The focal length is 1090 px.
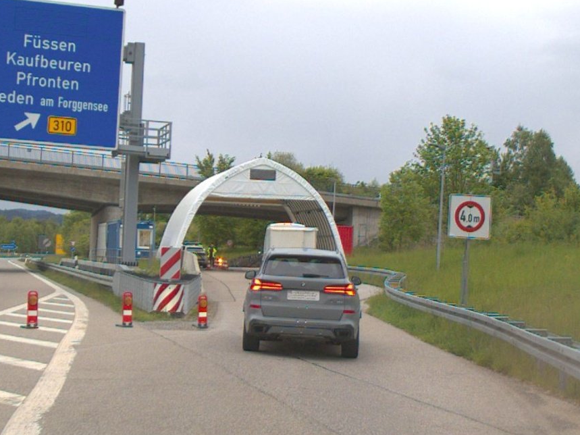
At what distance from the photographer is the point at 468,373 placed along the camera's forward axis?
16.7 meters

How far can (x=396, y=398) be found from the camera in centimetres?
1278

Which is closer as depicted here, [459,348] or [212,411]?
[212,411]

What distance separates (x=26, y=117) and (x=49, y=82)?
1503 millimetres

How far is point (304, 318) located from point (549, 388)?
13.6 ft

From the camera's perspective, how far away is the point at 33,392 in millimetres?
11794

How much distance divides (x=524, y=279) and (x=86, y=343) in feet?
50.0

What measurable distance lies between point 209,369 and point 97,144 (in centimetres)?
2647

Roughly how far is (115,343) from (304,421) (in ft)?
29.6

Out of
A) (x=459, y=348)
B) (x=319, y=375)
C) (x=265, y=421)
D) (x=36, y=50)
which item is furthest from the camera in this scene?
(x=36, y=50)

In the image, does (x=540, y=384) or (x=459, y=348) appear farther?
(x=459, y=348)

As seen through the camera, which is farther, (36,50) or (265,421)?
(36,50)

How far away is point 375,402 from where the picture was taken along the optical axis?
1232 cm

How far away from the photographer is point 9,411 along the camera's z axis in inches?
405

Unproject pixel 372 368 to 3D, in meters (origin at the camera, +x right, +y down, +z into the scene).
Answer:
(1.27, 2.24, 16.94)

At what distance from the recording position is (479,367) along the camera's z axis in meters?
17.9

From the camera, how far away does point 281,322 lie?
17.3 m

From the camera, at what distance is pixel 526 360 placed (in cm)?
1759

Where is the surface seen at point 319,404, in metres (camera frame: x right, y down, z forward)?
(0.31, 1.92, 11.71)

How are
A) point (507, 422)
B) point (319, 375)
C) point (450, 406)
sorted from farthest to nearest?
1. point (319, 375)
2. point (450, 406)
3. point (507, 422)

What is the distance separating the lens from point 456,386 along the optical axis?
14.9 metres

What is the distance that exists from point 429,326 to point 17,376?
1309 cm

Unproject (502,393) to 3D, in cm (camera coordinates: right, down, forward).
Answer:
(275, 218, 1429)
